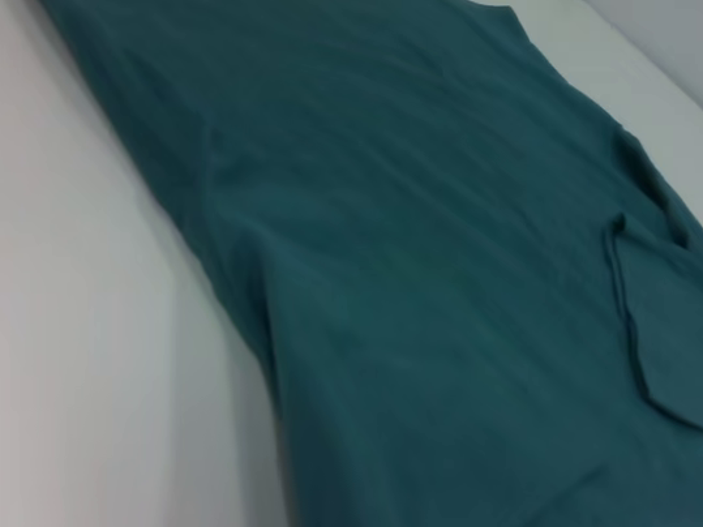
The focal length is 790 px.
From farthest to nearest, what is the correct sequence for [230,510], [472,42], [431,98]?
[472,42] > [431,98] > [230,510]

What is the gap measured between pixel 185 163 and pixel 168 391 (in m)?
0.12

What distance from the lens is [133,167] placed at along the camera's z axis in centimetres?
31.7

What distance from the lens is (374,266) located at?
0.34 metres

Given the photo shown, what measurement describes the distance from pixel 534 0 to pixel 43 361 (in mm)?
952

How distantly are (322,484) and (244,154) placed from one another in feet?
0.57

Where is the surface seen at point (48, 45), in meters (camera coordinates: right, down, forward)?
(-0.131, -0.095, 0.350)

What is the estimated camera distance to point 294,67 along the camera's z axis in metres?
0.47

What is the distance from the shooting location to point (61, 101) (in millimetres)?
324

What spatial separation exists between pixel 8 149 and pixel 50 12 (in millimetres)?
109

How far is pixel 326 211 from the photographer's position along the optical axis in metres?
0.35

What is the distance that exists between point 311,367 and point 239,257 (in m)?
0.06

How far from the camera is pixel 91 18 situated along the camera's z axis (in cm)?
36.0

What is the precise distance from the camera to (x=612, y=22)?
121.7 centimetres

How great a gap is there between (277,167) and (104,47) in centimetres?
8.9

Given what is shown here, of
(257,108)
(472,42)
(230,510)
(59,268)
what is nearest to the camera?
(230,510)

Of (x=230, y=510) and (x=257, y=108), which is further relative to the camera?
(x=257, y=108)

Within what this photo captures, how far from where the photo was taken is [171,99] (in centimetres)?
35.6

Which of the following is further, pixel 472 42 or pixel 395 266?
pixel 472 42

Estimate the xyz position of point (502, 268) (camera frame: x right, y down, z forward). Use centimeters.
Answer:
(7.6, 0.2, 40.2)

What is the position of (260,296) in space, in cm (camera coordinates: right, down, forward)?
(-3.3, 1.2, 28.5)

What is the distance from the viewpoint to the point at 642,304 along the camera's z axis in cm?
45.4
